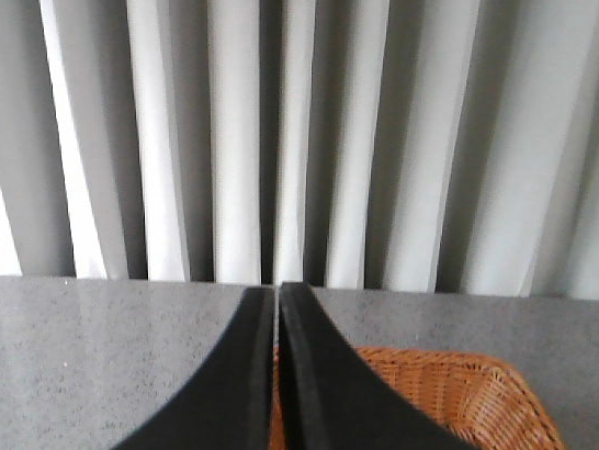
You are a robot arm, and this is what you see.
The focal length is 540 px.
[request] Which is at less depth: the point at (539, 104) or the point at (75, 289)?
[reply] the point at (539, 104)
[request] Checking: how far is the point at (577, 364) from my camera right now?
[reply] roughly 63.1 centimetres
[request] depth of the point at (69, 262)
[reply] roughly 75.4 centimetres
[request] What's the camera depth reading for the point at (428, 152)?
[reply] roughly 63.1 centimetres
